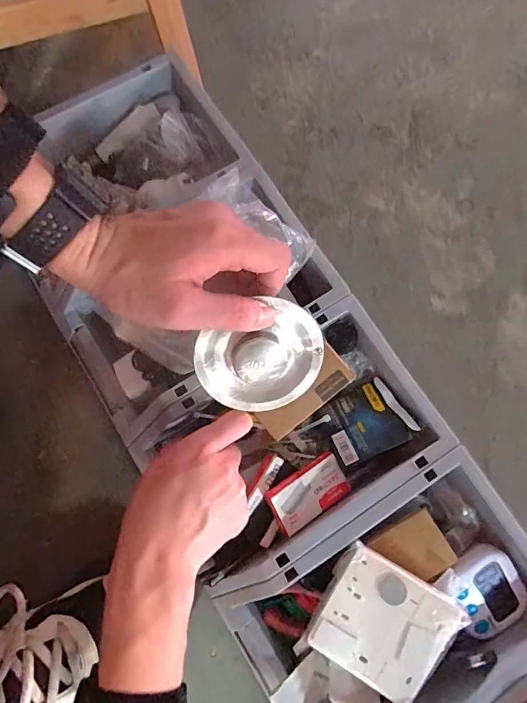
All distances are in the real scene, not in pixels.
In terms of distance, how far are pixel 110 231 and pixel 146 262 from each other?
0.031m

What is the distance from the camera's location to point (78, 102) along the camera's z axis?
0.432 meters

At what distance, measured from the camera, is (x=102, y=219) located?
247 millimetres

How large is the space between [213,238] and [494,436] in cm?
40.1

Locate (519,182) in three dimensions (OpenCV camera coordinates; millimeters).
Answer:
(326, -215, 556)

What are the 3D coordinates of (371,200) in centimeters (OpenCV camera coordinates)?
(13.5, -18.8, 54.4)

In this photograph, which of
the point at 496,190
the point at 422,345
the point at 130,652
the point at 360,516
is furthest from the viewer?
the point at 496,190

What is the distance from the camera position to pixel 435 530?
0.360 meters

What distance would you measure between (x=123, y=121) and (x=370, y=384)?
37.5 centimetres

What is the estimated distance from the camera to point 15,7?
0.402 m

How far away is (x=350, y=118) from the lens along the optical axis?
56.1 cm

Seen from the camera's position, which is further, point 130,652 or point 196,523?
point 196,523

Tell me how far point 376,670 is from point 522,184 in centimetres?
56.2

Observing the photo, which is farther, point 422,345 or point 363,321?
point 422,345

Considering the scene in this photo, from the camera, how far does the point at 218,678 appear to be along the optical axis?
41.7 cm

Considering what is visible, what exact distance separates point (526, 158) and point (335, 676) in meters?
0.629

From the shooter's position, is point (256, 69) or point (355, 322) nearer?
point (355, 322)

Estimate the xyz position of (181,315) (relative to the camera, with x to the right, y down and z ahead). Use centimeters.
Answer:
(-4.5, -2.0, 24.2)

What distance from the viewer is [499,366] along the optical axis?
1.639 feet

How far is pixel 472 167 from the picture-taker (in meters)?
0.559

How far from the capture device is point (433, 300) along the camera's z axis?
20.13 inches

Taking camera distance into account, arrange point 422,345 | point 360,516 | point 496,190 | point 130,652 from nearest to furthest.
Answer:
1. point 130,652
2. point 360,516
3. point 422,345
4. point 496,190

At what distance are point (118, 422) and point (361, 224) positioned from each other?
14.25 inches
